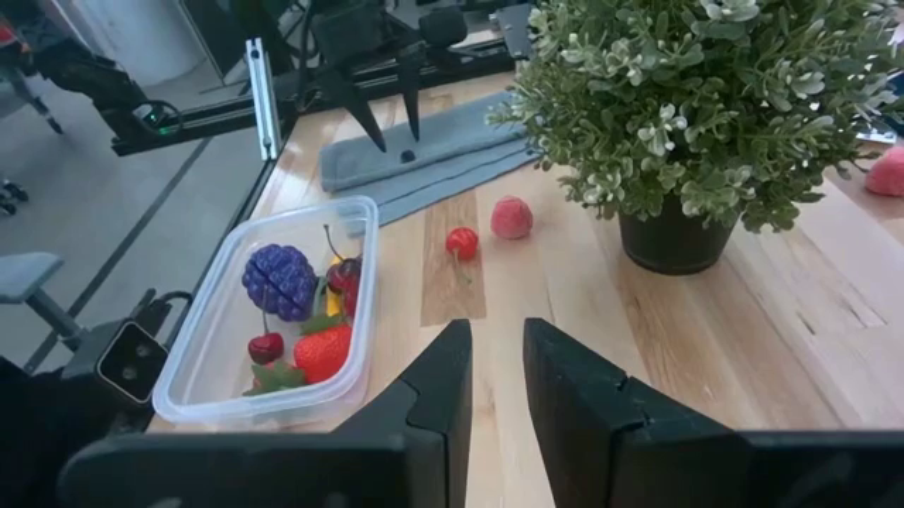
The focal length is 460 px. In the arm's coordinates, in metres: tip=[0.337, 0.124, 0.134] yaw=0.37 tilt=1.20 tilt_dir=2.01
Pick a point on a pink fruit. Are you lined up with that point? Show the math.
Pink fruit: at (513, 218)
Going straight down, the gripper lands: below the image
Gap right in the image ≈ 0.010 m
Gap up in the image ≈ 0.209 m
Image right, in the arm's axes = (cos(yaw), sin(yaw)) = (cos(0.37), sin(0.37)) = (0.932, 0.362)
Image up, in the arm's axes = (-sin(yaw), cos(yaw)) = (-0.362, 0.932)
Move = gap right · image right + gap up · image up = 0.010 · (0.932, 0.362) + 0.209 · (-0.362, 0.932) = (-0.066, 0.198) m
New position = tip + move = (0.337, 0.124) + (-0.066, 0.198) = (0.271, 0.322) m
Distance to move = √((-0.066)² + 0.198²) = 0.209 m
Lined up (within 0.02 m)? 0.209 ≥ 0.02, so no
